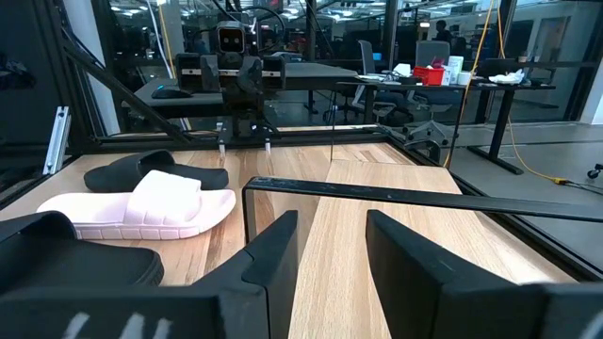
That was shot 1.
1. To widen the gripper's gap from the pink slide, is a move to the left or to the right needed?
Right
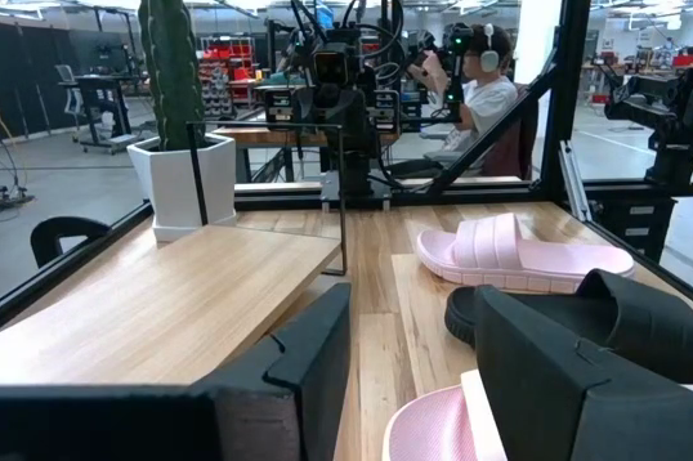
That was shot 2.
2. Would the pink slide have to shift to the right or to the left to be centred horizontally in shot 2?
Left
